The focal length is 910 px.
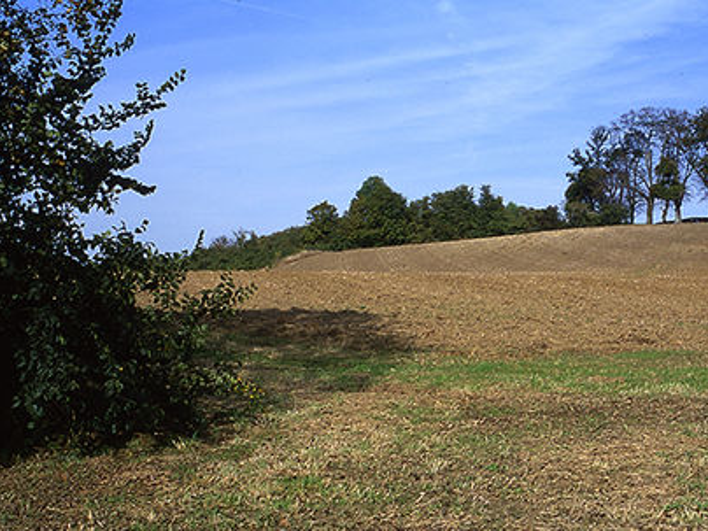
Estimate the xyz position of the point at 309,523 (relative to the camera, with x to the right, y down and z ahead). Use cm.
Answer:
(-29, 169, 596)

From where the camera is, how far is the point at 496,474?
7.03m

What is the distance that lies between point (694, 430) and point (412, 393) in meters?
3.39

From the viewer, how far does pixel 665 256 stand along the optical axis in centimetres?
4237

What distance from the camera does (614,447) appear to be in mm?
7862

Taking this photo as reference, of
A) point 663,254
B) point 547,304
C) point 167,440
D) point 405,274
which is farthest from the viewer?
point 663,254

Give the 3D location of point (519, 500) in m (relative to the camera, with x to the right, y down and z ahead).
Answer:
(1.17, 1.66, 6.37)

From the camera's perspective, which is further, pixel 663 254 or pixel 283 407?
pixel 663 254

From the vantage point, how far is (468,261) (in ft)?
148

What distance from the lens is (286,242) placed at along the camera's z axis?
76966 mm

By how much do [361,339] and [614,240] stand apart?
3680cm

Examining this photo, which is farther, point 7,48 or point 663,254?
point 663,254

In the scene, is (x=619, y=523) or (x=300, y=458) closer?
(x=619, y=523)

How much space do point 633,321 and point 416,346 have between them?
19.1 ft

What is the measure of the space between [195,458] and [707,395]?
622 cm

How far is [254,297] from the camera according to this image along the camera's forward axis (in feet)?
74.3

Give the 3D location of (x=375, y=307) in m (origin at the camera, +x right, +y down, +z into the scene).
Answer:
(0.52, 0.99, 21.15)

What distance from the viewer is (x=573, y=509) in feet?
20.2

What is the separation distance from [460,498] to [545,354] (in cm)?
843

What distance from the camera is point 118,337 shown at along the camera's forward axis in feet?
24.6

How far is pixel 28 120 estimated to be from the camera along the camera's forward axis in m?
6.90

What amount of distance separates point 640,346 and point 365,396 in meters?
6.98

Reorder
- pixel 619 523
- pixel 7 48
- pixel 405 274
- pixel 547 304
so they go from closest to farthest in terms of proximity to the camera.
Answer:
pixel 619 523 < pixel 7 48 < pixel 547 304 < pixel 405 274
